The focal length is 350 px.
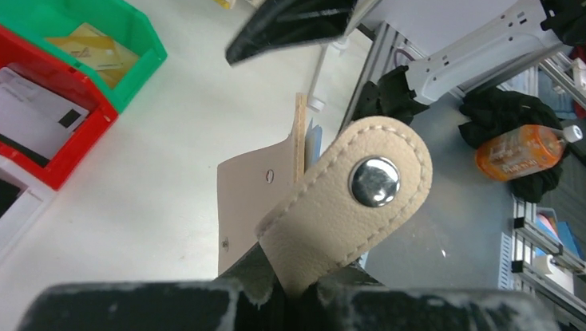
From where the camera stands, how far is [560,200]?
2578mm

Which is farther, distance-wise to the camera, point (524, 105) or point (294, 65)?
point (524, 105)

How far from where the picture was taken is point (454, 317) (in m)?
0.031

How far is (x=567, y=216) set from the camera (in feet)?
8.371

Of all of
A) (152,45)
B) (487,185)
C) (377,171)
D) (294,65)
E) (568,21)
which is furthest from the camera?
(487,185)

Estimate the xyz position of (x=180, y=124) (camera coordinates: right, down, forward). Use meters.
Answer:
(-0.166, -0.060, 0.517)

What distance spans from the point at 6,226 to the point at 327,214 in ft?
1.350

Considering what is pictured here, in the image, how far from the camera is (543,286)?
2.496 feet

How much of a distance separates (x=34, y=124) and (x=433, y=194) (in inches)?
26.86

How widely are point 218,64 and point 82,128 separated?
244mm

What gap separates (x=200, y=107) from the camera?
54.0cm

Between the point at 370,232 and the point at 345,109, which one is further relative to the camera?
the point at 345,109

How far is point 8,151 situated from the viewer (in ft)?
1.141

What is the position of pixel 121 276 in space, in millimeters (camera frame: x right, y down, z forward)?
(-208, 135, 419)

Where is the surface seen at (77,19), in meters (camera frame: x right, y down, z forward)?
(-0.305, -0.207, 0.496)

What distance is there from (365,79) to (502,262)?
508 mm

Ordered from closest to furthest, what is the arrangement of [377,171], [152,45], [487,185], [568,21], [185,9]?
[377,171] < [568,21] < [152,45] < [185,9] < [487,185]

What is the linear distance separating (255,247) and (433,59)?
53.2cm

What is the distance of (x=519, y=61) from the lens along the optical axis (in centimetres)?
76.8

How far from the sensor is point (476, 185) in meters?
0.791

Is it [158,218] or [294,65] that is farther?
[294,65]

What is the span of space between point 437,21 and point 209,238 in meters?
0.703

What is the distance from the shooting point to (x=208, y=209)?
0.494 meters
